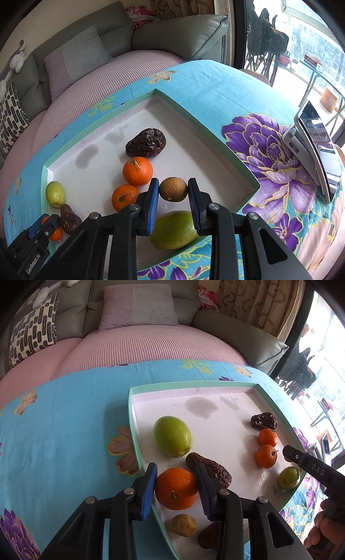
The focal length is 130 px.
Say the depth of the surface at x=160, y=61. I need it in centimeters. A rough figure will do. Leave out the unit.
40

What depth does the camera see the larger oval green fruit located at x=173, y=229 at, in centimeters? A rough figure will do. Leave out the unit.
10

How far back from the lens is the surface at x=263, y=130, in centimeters? A rough figure will do. Leave out the unit.
17

Need depth of the small round brown fruit located at x=173, y=188 from the camera. I need it in centimeters. A rough figure will do. Leave out the unit.
11

Range to the surface at x=69, y=160, in centimeters? A rough figure will do. Leave out the unit.
21

